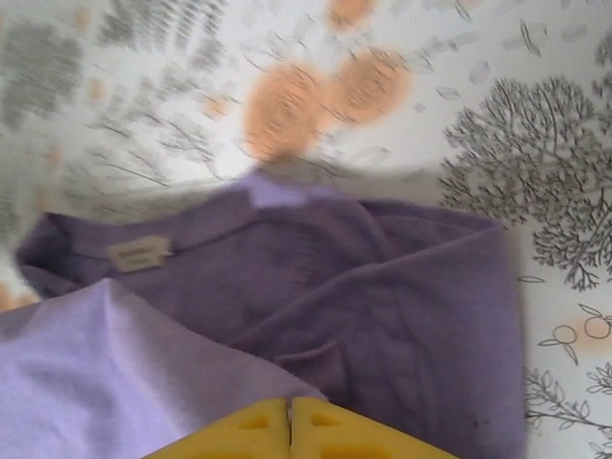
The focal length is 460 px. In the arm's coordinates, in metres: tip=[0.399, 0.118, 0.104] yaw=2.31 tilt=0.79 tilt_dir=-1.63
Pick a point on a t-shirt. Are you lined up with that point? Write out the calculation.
T-shirt: at (376, 292)
Going straight down, the gripper lands at: (426, 360)
Offset right in the image: about -0.016 m
Offset up in the image: about 0.024 m
Image right, in the arm's axes = (cos(yaw), sin(yaw)) = (cos(2.31), sin(2.31)) = (-0.674, 0.739)
Image up, in the arm's axes = (-sin(yaw), cos(yaw)) = (-0.739, -0.674)
Move = offset right * image right + offset up * image up = -0.016 * (-0.674, 0.739) + 0.024 * (-0.739, -0.674) = (-0.007, -0.028) m
Target = tip + move = (0.399, 0.118) + (-0.007, -0.028) = (0.392, 0.090) m
Length of the move = sqrt((-0.007)^2 + (-0.028)^2) = 0.029 m
Lined up (within 0.02 m)? 0.029 >= 0.02, so no
